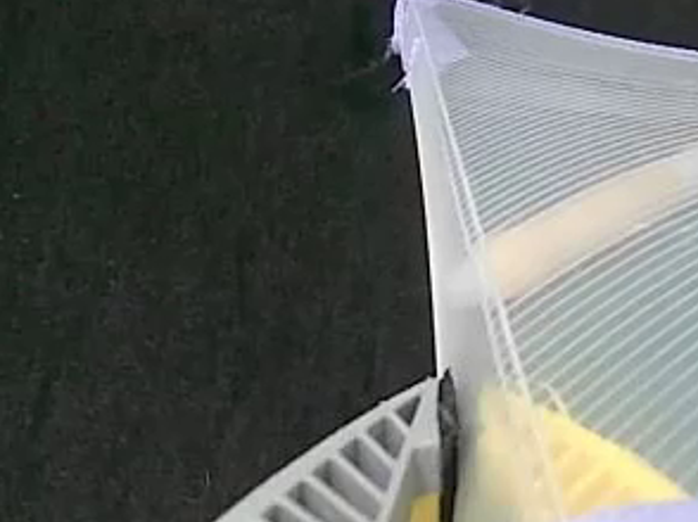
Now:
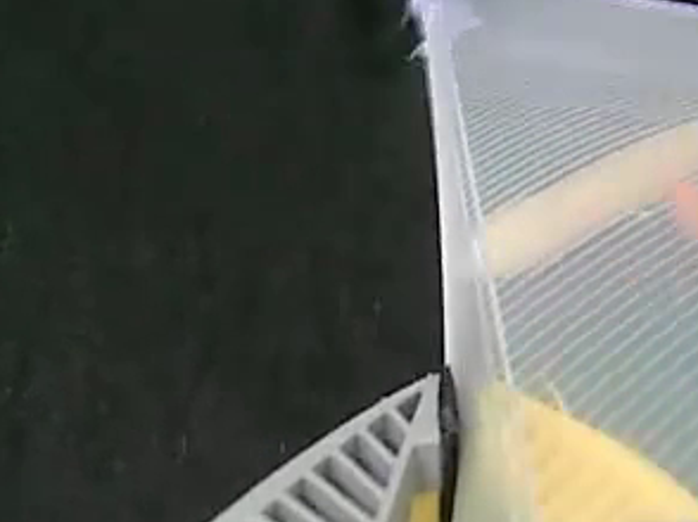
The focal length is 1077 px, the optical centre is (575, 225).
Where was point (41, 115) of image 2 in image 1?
[92, 140]
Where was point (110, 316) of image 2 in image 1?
[141, 345]
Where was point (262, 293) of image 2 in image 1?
[295, 327]
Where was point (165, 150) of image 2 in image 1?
[210, 180]
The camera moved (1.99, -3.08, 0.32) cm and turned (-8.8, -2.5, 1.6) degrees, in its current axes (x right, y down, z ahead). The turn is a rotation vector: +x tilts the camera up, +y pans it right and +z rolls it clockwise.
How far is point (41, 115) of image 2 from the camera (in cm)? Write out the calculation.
Match in image 1: (92, 140)
Lens distortion: small
With the camera's turn undone = (92, 140) rotated by (8.8, 2.5, -1.6) degrees = (133, -14)
Disparity in y = -14 − 115 = -129 px
Pixels from centre = -14 − 225 = -239 px
Depth = (focal length × move down − pixels from centre × move ahead) ÷ disparity = (1077 × (-3.08) − (-239) × 0.32) ÷ (-129) = (-3317.16 − (-76.48)) ÷ (-129) = -3240.68 ÷ (-129) = 25.1 cm
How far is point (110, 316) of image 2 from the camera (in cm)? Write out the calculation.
Match in image 1: (141, 345)
Lens distortion: small
With the camera's turn undone = (141, 345) rotated by (8.8, 2.5, -1.6) degrees = (198, 190)
Disparity in y = 190 − 316 = -126 px
Pixels from centre = 190 − 225 = -35 px
Depth = (focal length × move down − pixels from centre × move ahead) ÷ disparity = (1077 × (-3.08) − (-35) × 0.32) ÷ (-126) = (-3317.16 − (-11.2)) ÷ (-126) = -3305.96 ÷ (-126) = 26.2 cm
